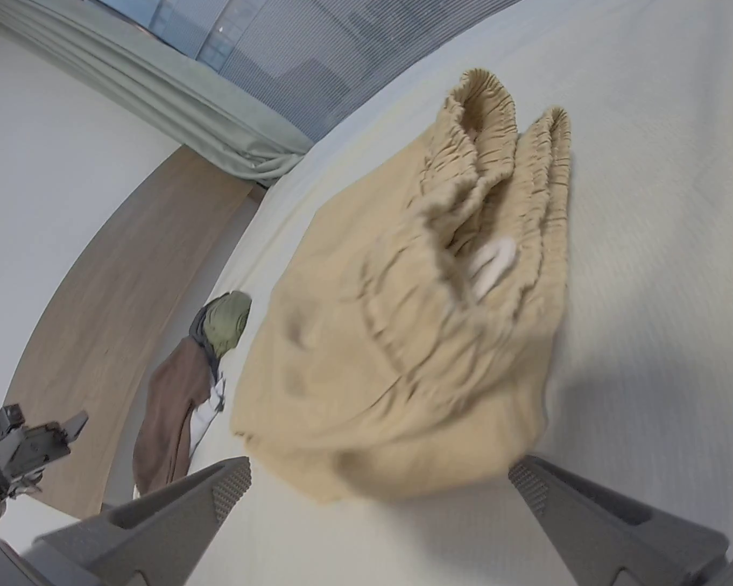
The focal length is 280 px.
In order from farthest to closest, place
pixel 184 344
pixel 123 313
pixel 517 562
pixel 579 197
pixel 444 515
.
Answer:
1. pixel 123 313
2. pixel 184 344
3. pixel 579 197
4. pixel 444 515
5. pixel 517 562

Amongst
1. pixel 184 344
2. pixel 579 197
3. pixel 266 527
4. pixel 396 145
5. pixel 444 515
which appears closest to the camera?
pixel 444 515

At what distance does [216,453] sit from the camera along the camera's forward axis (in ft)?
0.91

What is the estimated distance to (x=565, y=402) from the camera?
79 millimetres

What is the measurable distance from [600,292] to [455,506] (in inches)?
3.94

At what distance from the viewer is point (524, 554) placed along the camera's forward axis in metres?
0.06

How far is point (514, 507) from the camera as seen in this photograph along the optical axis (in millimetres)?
71

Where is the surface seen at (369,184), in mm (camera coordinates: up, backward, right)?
(94, -235, 2)

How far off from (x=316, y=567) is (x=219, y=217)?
1225 millimetres

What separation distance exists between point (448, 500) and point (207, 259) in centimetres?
113.7

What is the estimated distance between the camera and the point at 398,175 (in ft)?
0.67

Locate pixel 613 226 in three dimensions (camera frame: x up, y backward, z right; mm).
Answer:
(31, -94, 105)

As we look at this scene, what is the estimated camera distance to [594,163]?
0.12m

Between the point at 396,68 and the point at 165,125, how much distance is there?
98.0 cm

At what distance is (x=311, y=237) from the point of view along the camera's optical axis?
0.914 ft

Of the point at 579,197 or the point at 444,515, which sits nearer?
the point at 444,515

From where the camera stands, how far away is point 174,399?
39.7 cm

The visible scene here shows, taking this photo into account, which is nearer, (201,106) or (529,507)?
(529,507)

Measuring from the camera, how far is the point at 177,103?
2.947 feet

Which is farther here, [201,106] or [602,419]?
[201,106]

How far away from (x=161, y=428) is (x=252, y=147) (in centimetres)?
109.9

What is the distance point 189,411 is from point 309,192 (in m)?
0.44

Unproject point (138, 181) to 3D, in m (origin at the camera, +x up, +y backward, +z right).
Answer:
(0.467, -0.905, -0.912)
